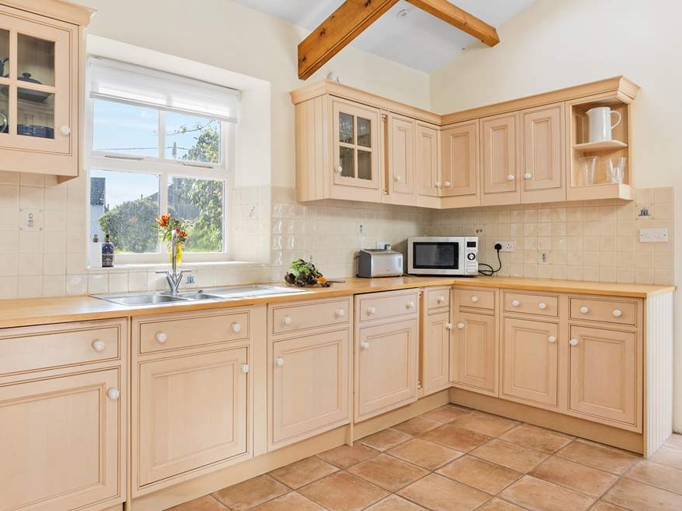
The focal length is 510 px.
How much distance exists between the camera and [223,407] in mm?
2316

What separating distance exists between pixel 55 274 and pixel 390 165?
7.61 ft

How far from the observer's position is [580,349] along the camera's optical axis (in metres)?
3.18

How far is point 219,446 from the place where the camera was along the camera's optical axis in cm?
230

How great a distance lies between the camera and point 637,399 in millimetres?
2998

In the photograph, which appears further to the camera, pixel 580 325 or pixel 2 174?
pixel 580 325

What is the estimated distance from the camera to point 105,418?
1914 mm

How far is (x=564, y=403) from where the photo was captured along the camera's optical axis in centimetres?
324

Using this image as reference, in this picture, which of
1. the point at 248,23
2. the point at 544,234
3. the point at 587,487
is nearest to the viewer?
the point at 587,487

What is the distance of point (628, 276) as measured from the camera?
355 cm

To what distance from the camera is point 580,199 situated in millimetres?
3468

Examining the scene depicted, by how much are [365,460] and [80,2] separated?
284cm

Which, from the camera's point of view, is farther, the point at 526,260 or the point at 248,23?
the point at 526,260

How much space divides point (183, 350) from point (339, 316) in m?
0.98

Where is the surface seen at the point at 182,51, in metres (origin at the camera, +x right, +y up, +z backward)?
(-0.91, 1.17, -2.81)

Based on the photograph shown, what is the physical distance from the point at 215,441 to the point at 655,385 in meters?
2.49

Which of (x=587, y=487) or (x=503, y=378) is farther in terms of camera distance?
(x=503, y=378)

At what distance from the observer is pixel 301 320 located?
8.74 ft

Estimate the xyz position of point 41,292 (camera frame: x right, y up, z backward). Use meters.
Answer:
(-1.43, -0.18, -2.28)

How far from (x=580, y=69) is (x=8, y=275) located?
383 centimetres

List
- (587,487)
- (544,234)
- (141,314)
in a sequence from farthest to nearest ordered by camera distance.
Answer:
(544,234), (587,487), (141,314)

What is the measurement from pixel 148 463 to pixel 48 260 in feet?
3.50

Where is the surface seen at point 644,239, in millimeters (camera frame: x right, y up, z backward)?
(1943, 101, -3476)
